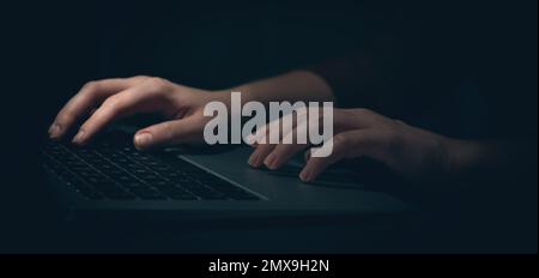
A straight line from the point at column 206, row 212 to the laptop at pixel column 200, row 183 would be 3.2 inches long.
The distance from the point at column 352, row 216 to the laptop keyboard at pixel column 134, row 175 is 6.4 inches.
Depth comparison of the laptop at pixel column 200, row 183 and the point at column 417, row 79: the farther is the point at column 417, row 79.
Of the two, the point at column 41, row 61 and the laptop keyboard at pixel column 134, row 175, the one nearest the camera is the point at column 41, row 61.
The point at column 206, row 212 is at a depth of 25.9 inches.
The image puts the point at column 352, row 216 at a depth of 27.3 inches.
